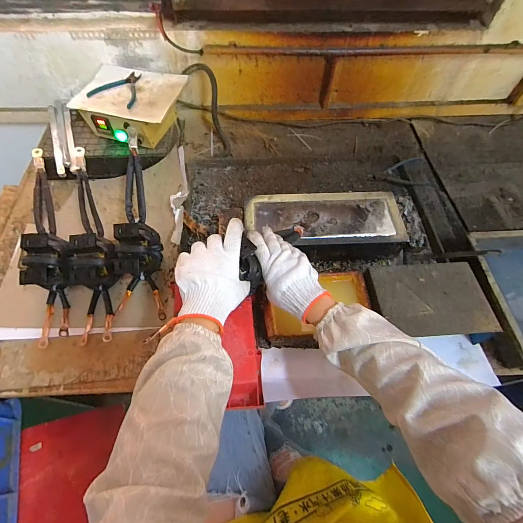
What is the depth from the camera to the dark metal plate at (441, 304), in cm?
55.9
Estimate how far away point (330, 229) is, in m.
0.65
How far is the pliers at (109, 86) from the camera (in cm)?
80.2
